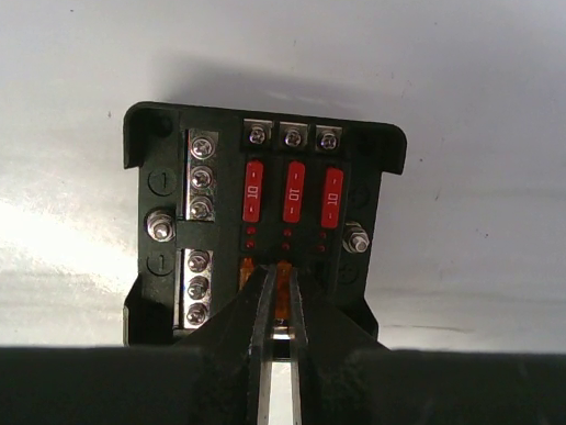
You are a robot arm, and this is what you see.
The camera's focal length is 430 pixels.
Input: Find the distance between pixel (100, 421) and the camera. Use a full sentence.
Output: Pixel (100, 421) appears at a camera distance of 3.0 cm.
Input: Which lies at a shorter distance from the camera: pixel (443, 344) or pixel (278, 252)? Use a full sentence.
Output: Of pixel (443, 344) and pixel (278, 252), the shallower in depth is pixel (278, 252).
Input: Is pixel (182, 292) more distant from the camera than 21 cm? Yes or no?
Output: No.
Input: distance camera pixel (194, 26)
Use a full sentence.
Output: Pixel (194, 26) is at a depth of 15.2 cm.
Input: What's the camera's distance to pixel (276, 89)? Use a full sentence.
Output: From where the picture was taken, pixel (276, 89) is about 16.0 cm away.
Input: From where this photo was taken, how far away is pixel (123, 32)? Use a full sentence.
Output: The z-distance from the camera to pixel (123, 32) is 15.0 cm.
